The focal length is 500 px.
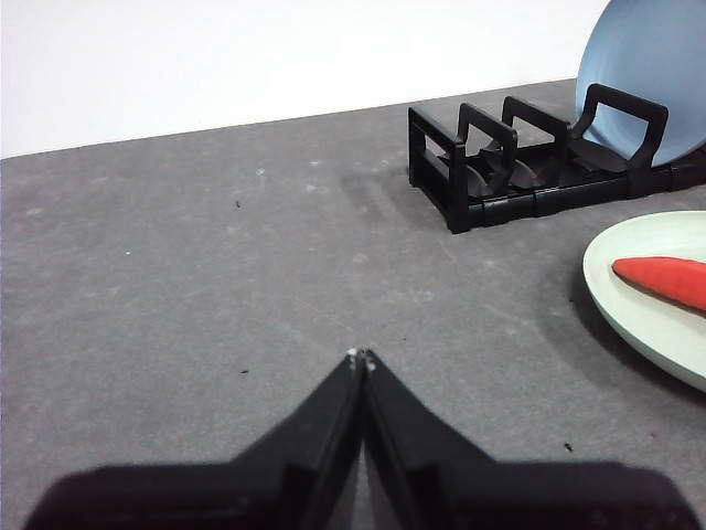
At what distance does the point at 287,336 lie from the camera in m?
0.33

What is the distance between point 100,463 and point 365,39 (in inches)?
25.65

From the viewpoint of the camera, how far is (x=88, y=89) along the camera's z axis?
26.18 inches

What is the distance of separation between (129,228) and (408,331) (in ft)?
0.99

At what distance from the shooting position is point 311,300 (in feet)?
1.18

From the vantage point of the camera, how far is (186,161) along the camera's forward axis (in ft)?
2.01

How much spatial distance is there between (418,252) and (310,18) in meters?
0.45

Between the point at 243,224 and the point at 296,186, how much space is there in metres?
0.09

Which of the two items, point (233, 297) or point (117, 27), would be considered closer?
point (233, 297)

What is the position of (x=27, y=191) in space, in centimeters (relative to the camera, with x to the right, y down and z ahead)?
(-37.7, -8.4, 56.8)

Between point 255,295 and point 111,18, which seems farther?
point 111,18

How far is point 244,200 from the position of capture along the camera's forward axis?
0.51 metres

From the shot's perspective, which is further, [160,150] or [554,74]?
[554,74]

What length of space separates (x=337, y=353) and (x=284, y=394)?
0.140 feet

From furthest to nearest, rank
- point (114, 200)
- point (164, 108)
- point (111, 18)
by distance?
point (164, 108) > point (111, 18) > point (114, 200)

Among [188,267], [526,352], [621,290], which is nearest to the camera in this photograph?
[526,352]

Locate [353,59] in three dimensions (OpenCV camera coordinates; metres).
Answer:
(-0.011, -0.303, 0.737)

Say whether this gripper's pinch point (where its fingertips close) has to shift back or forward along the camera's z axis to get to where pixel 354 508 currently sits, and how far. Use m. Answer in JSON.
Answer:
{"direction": "forward", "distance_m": 0.095}

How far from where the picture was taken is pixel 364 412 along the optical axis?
113mm

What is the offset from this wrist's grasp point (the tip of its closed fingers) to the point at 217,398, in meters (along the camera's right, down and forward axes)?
(-0.082, 0.049, 0.155)

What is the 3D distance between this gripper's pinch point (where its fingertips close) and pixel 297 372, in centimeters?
17.6

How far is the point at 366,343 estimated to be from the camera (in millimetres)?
318

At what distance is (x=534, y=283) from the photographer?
0.36m

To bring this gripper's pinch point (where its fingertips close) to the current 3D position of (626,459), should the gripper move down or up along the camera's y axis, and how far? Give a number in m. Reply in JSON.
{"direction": "down", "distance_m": 0.065}

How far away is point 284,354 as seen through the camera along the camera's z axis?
12.36 inches

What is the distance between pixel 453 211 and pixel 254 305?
18.1 cm

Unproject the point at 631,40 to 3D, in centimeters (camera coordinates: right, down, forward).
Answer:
(27.3, -22.8, 50.8)
